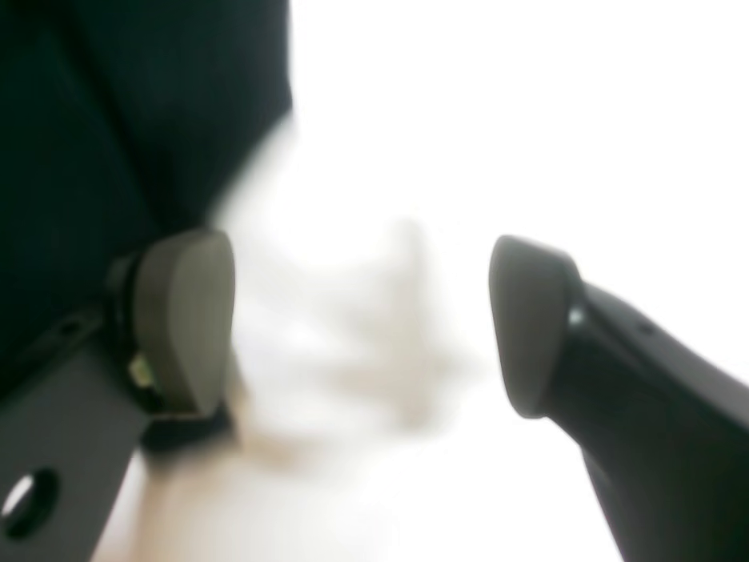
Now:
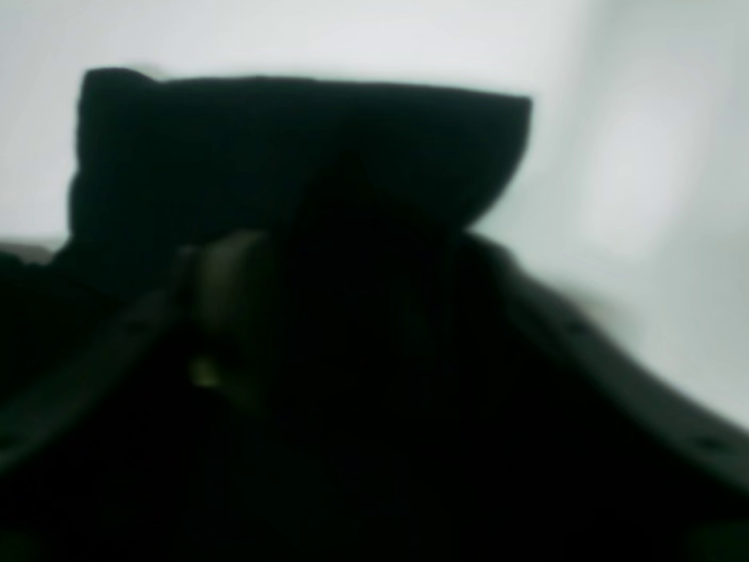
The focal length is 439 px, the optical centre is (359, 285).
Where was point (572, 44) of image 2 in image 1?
out of view
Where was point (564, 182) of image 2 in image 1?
out of view
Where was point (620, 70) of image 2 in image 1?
out of view
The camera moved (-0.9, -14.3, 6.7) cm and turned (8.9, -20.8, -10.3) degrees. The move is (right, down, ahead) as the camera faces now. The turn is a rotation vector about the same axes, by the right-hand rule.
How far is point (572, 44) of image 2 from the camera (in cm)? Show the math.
Same point in image 1: out of view, so can't triangulate
Depth ≈ 11.4 cm
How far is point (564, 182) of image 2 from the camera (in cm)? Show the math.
Same point in image 1: out of view, so can't triangulate
Depth ≈ 11.2 cm
